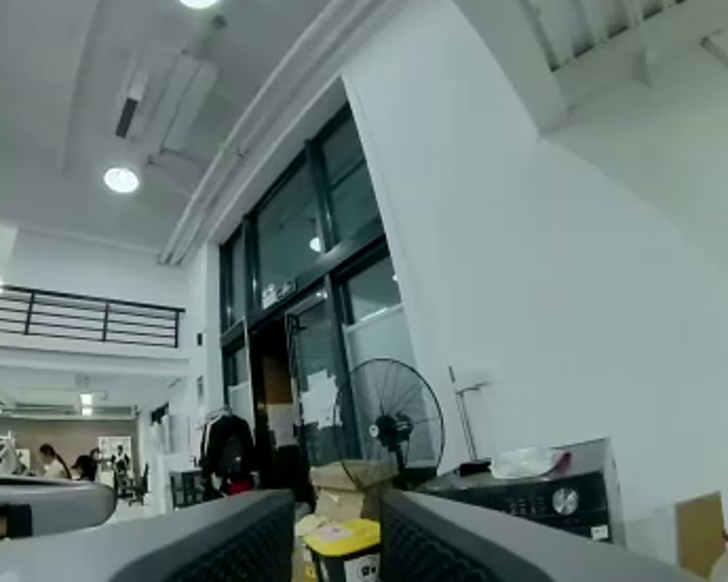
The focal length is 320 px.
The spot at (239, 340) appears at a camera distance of 4.24 m.
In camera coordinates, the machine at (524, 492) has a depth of 0.71 m.
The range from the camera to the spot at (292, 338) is 3.32 m.
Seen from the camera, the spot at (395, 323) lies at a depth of 2.52 m.
